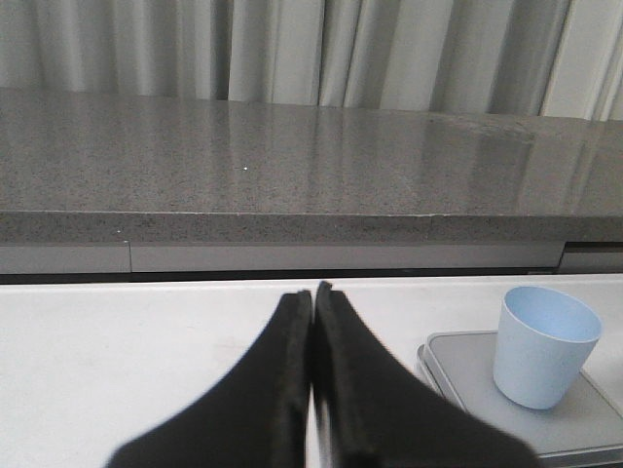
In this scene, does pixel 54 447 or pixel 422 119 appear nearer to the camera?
pixel 54 447

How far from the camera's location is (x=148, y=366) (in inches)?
18.28

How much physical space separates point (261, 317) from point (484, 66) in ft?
3.140

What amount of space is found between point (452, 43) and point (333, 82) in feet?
1.026

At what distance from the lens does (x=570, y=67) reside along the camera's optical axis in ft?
3.997

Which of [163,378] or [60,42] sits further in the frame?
[60,42]

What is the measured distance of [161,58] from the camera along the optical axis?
42.56 inches

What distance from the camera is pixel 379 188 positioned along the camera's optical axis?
2.221 feet

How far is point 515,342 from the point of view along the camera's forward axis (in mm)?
387

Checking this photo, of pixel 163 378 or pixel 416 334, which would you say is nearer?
pixel 163 378

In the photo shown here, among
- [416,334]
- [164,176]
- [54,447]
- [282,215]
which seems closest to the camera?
[54,447]

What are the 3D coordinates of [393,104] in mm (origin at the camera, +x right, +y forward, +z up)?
(210, 1234, 277)

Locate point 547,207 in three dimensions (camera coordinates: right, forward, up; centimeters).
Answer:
(32.5, 66.5, 0.7)

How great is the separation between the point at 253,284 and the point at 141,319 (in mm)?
139

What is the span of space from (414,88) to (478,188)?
569 millimetres

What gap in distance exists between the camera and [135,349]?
1.585 ft

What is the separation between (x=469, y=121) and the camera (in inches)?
44.47

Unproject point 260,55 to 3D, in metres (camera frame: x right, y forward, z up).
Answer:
(-0.122, 1.126, 0.369)

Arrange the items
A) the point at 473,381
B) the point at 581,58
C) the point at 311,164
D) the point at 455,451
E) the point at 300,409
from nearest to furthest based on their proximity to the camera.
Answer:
1. the point at 455,451
2. the point at 300,409
3. the point at 473,381
4. the point at 311,164
5. the point at 581,58

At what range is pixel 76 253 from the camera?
57.0 centimetres

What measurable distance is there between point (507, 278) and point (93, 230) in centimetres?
54.1

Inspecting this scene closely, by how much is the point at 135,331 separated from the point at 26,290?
156 millimetres

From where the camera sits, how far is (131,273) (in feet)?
1.948
